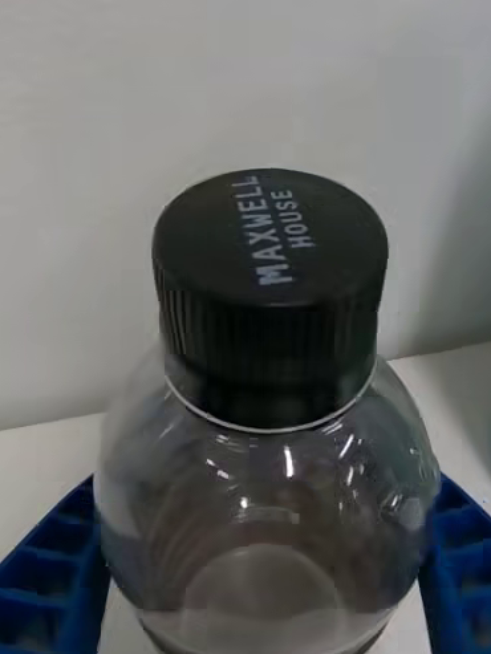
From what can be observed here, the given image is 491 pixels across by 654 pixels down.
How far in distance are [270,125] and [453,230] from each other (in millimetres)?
109

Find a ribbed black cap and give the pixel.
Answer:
(272,263)

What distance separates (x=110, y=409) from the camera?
27.6 cm

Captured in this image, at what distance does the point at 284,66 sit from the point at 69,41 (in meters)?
0.07

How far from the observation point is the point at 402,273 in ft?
0.84

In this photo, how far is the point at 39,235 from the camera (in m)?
0.20

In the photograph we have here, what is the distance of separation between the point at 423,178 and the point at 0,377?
21.0cm

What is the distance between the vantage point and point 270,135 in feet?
0.62

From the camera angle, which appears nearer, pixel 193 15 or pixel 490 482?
pixel 193 15

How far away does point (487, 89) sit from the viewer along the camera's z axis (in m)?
0.19

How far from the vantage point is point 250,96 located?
17.8 cm

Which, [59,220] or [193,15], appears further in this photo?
[59,220]

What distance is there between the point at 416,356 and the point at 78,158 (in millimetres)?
209

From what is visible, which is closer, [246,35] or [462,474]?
[246,35]

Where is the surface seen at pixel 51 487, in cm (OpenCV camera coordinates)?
(-8.8, 7.2, 24.0)

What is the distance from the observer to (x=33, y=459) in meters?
0.25

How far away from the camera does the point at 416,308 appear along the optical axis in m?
0.28

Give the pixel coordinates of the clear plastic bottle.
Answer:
[266,511]

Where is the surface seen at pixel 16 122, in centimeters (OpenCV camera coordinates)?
(-7.4, -6.6, 16.9)
